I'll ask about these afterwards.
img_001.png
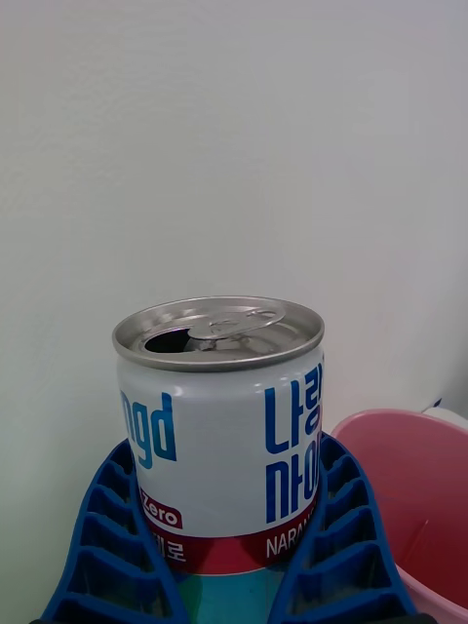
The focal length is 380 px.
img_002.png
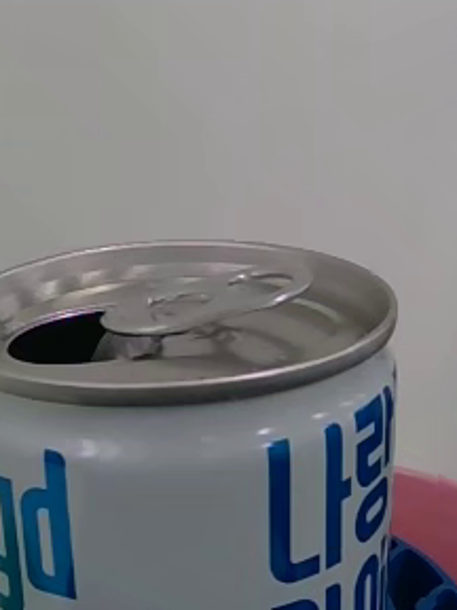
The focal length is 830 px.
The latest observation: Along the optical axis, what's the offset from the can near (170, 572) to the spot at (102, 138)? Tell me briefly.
0.245 m farther.
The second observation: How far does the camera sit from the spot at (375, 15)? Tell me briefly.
The camera is 0.410 m from the spot at (375, 15).
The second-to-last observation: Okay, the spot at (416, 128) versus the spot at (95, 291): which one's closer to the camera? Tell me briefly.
The spot at (95, 291) is closest.
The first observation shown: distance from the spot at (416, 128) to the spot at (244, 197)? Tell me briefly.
I'd say 0.194 m.
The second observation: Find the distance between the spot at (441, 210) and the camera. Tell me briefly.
Roughly 0.529 m from the viewpoint.
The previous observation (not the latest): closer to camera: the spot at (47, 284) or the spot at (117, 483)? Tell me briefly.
The spot at (117, 483) is closest.
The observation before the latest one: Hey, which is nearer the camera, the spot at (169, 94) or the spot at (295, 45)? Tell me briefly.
The spot at (169, 94) is closest.
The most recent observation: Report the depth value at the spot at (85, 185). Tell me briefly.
That's 0.332 m.
